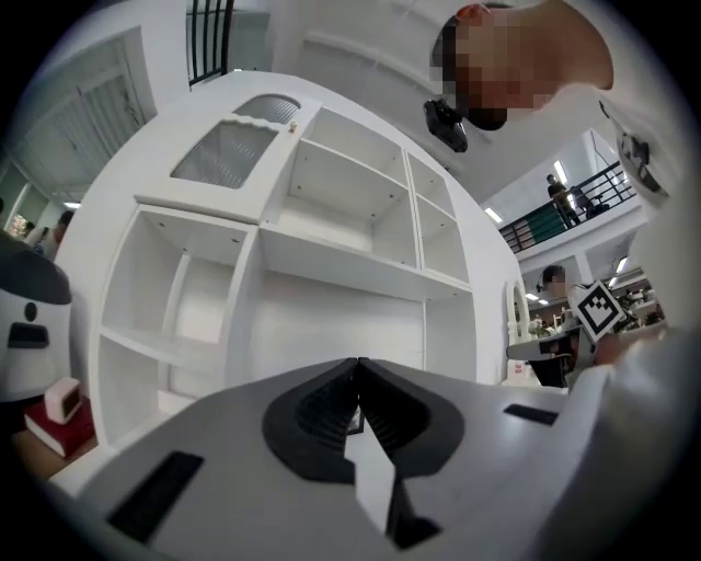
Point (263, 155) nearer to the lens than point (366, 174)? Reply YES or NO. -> YES
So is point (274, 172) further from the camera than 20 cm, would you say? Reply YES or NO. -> YES
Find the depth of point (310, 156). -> around 43.2 cm
